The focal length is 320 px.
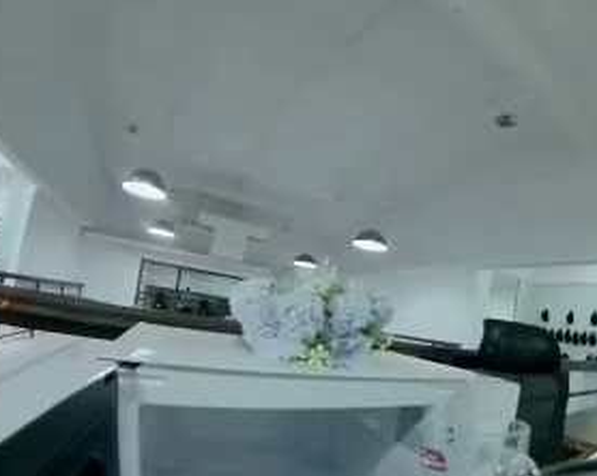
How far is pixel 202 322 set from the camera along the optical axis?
800 millimetres

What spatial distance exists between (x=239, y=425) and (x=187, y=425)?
0.078m

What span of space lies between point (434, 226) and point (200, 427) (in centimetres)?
481.3

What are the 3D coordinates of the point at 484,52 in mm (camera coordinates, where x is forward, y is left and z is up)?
(2491, -1445, 1760)

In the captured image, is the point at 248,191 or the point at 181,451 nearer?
the point at 181,451

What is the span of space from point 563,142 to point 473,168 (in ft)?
4.516

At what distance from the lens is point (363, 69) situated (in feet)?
10.669

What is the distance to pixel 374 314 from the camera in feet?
1.051

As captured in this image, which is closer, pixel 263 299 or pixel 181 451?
pixel 263 299

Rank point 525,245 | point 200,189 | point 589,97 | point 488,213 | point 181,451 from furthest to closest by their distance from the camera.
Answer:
point 200,189 → point 488,213 → point 525,245 → point 589,97 → point 181,451

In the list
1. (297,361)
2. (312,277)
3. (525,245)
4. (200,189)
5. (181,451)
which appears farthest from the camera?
(200,189)

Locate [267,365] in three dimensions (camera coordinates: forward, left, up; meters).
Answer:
(0.270, 0.031, -0.104)

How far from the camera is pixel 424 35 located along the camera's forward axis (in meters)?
2.615

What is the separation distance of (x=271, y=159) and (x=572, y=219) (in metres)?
4.244

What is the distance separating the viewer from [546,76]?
7.578ft

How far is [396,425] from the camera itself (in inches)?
13.83

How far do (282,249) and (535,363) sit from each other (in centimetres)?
623.8

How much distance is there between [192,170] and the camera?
570.9 centimetres

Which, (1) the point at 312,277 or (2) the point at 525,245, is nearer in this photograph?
(1) the point at 312,277

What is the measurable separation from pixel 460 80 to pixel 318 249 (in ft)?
14.490

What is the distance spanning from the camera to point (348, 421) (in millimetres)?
446

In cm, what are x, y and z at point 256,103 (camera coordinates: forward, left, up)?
(411.6, 55.2, 158.0)

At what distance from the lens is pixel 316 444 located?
1.616 feet
